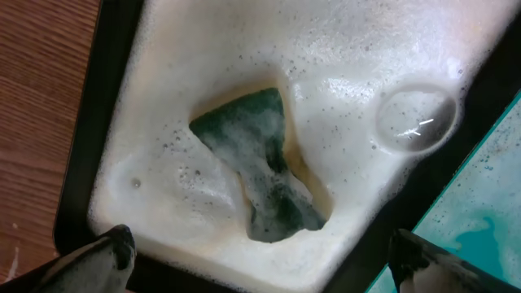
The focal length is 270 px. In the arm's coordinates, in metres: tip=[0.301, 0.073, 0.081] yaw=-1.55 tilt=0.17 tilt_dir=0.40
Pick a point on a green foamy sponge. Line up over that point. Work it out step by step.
Green foamy sponge: at (260, 170)
Going straight down, the gripper lands at: (267, 176)
Error right in the image ~ -0.004 m
Error up in the image ~ 0.003 m
Image right, in the arm's axes = (cos(yaw), sin(yaw)) = (cos(-1.55), sin(-1.55)) = (0.021, -1.000)
Image up, in the arm's axes = (-sin(yaw), cos(yaw)) = (1.000, 0.021)
Move = error right * image right + error up * image up = -0.004 * (0.021, -1.000) + 0.003 * (1.000, 0.021) = (0.003, 0.004) m
Target = tip + move = (0.301, 0.073) + (0.003, 0.004) = (0.304, 0.077) m
Length of the move = sqrt(0.003**2 + 0.004**2) = 0.005 m
Lined up to begin with (within 0.02 m)? 0.005 < 0.02, so yes
